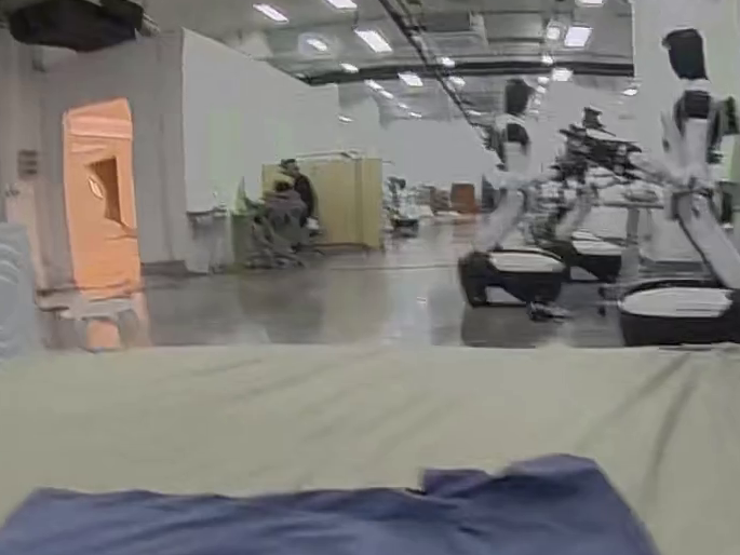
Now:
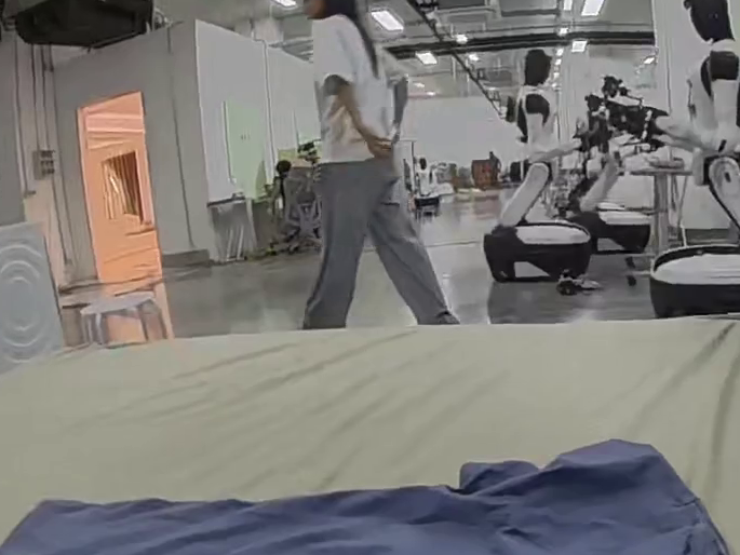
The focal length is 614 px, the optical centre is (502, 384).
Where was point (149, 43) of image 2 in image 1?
[138, 50]
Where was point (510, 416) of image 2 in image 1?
[469, 431]
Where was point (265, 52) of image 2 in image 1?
[252, 65]
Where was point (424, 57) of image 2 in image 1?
[408, 79]
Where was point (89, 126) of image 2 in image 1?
[73, 129]
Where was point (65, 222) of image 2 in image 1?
[46, 225]
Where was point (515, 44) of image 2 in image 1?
[499, 71]
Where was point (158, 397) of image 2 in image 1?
[141, 401]
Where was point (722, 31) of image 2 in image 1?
[697, 71]
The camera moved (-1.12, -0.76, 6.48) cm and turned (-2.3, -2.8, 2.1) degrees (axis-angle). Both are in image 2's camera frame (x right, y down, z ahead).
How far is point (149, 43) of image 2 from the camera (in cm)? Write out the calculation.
Match in image 1: (138, 50)
Lens distortion: too large to triangulate
Depth ≈ 617.3 cm
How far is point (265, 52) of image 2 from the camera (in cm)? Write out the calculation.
Match in image 1: (252, 65)
Lens distortion: too large to triangulate
Depth ≈ 740.6 cm
